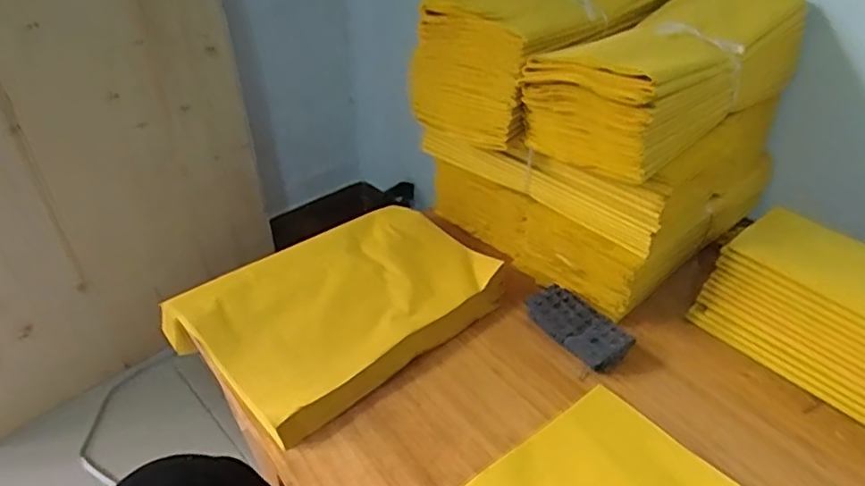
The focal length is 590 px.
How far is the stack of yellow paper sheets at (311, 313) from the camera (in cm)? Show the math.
Edges: (258, 423), (500, 259)
Physical span ≈ 31.9 cm
Span in the image = √((500 − 258)² + (423 − 259)²) = 292 px
Distance from the camera = focal length × physical span / span in the image = 590 × 31.9 / 292 = 64.5 cm
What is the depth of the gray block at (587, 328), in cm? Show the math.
Edges: (531, 294), (619, 360)
Physical span ≈ 11.3 cm
Span in the image = √((619 − 531)² + (360 − 294)²) = 110 px
Distance from the camera = focal length × physical span / span in the image = 590 × 11.3 / 110 = 60.6 cm
